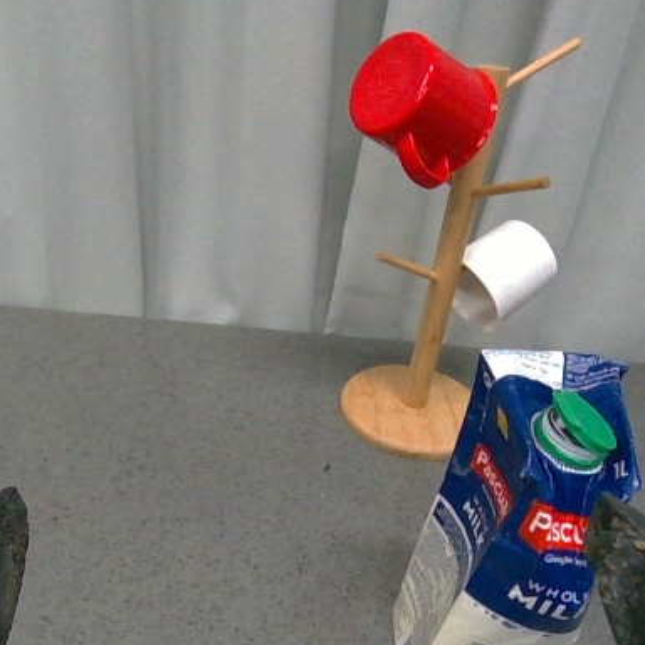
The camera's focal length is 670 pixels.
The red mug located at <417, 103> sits 0.369 metres from the gripper's fingertips.
